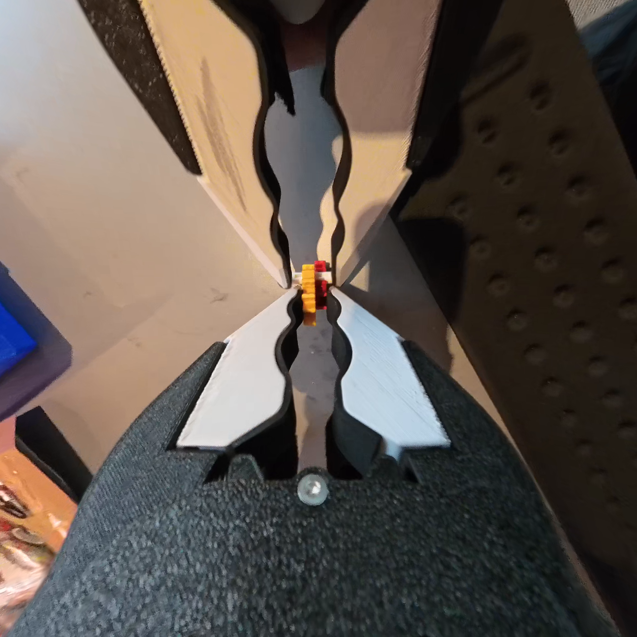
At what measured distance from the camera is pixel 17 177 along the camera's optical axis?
6.66 inches

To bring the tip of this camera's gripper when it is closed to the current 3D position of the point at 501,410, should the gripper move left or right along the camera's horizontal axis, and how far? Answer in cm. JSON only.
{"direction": "right", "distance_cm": 11.3}

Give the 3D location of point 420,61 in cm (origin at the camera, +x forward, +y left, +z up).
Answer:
(6.8, -2.6, 6.5)

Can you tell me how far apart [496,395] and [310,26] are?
193mm

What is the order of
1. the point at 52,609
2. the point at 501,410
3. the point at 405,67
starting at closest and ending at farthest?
the point at 52,609, the point at 405,67, the point at 501,410

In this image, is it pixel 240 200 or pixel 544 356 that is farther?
pixel 544 356

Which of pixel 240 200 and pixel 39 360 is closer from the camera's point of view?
pixel 240 200

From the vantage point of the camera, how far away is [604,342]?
13.7cm

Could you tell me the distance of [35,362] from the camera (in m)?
0.203

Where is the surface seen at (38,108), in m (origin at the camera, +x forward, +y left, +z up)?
(0.157, 0.165, 0.123)

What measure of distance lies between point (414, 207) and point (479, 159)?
3.4 cm

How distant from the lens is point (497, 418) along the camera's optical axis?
17.4 cm

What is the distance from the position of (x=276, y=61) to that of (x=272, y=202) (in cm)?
3.8

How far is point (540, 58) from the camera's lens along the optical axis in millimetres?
113

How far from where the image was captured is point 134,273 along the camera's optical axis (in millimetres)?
177

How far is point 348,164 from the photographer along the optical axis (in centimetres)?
8.9

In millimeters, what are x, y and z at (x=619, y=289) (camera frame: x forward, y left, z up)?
(130, -147, 14)

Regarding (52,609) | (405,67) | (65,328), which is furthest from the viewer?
(65,328)

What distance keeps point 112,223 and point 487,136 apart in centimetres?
21.5

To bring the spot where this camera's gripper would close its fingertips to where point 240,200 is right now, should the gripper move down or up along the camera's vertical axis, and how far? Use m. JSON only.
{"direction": "up", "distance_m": 0.026}

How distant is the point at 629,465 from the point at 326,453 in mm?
175

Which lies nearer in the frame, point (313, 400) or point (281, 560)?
point (281, 560)

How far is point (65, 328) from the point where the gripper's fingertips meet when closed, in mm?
189

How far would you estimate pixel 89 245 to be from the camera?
17.5 centimetres

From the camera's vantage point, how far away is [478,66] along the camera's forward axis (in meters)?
0.116

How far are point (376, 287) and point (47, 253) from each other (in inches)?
8.66

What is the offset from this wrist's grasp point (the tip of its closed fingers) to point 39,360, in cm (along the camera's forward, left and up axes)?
(5.1, 21.1, -4.8)
